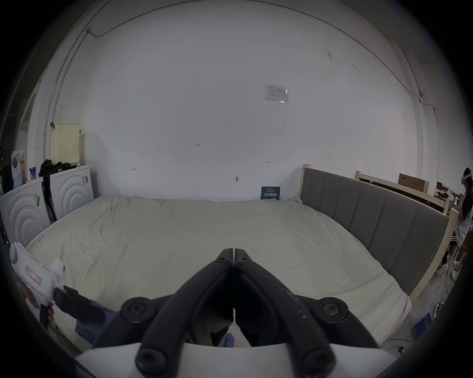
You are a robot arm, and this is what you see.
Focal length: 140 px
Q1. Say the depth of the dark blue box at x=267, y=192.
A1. roughly 124.7 centimeters

